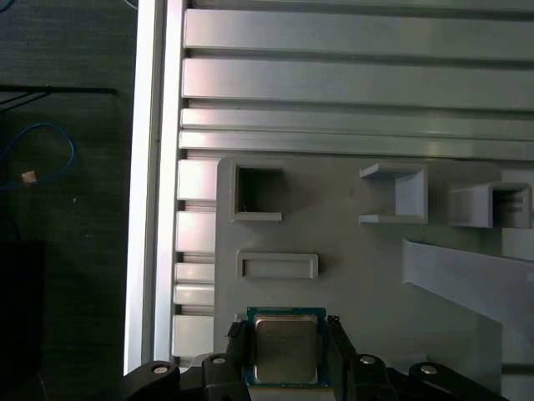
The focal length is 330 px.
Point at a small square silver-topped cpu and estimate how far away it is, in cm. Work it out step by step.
Position in the image: (288, 348)
Edge pixels: (287, 315), (287, 383)
Apparent size = 383 - 315 = 68 px
True size ≈ 3.1 cm
Distance from the camera = focal length · true size / apparent size = 330 · 3.1 / 68 = 15.0 cm
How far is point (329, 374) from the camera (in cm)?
13.9
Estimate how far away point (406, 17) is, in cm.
25.9
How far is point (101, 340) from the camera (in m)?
1.08
